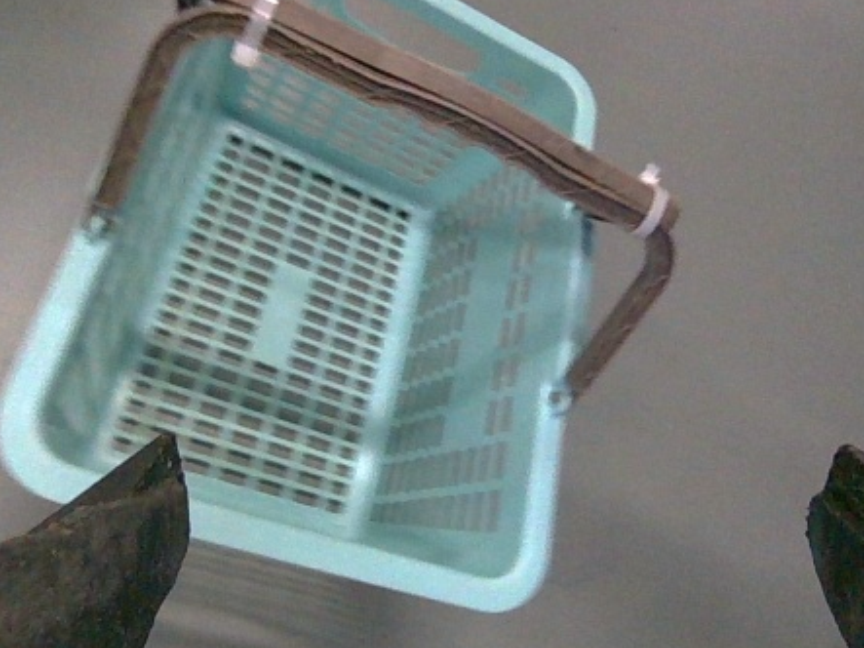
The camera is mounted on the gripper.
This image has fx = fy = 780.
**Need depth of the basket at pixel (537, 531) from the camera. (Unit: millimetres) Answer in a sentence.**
The camera is separated from the basket at pixel (537, 531) by 435 millimetres.

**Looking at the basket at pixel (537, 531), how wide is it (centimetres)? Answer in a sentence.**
Edge to edge, the basket at pixel (537, 531) spans 28.0 centimetres.

